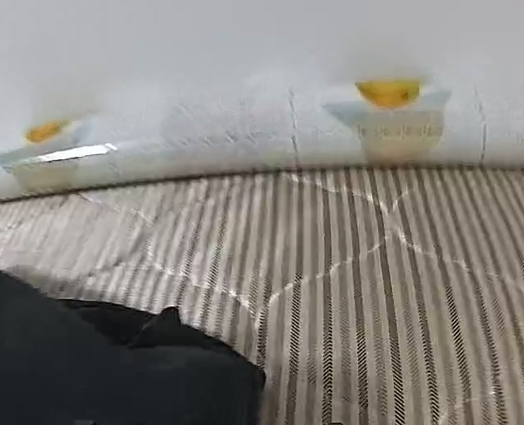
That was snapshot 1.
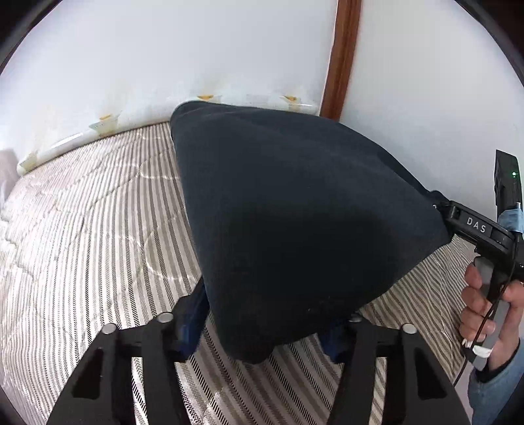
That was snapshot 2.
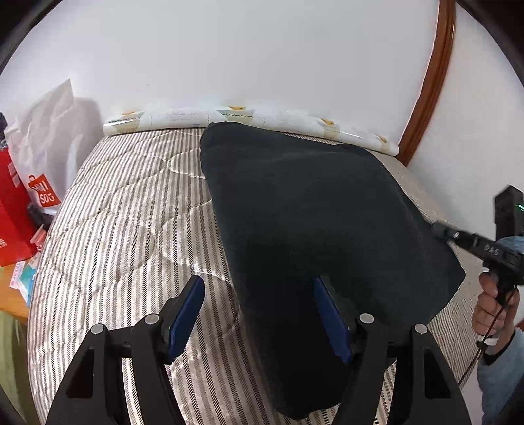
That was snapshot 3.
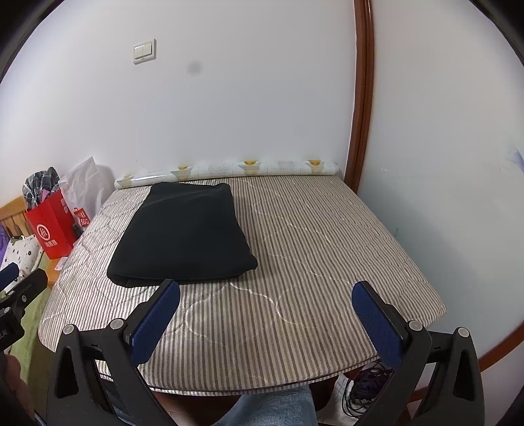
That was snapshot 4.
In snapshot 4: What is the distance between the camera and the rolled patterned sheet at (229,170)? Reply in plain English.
Looks like 0.733 m.

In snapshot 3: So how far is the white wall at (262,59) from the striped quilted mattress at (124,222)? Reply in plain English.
About 0.401 m, straight-line.

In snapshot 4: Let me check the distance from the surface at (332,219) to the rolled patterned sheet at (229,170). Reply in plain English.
Estimated: 0.417 m.

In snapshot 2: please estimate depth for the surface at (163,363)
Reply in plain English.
I'd estimate 0.049 m.

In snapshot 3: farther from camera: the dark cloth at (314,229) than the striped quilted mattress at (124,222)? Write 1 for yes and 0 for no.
0

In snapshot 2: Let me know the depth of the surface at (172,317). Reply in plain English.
I'd say 0.074 m.

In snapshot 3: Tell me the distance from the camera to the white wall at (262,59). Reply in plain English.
Looks like 0.316 m.

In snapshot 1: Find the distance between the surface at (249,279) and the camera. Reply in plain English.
Roughly 0.288 m.

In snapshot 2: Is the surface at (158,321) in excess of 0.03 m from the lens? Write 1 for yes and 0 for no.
1

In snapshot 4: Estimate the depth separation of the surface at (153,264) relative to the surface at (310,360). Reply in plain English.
The surface at (153,264) sits 0.074 m further back.

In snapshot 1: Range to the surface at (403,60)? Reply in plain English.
It's about 0.354 m away.

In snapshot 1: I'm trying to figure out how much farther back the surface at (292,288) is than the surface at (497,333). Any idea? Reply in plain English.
Around 0.041 m, I think.

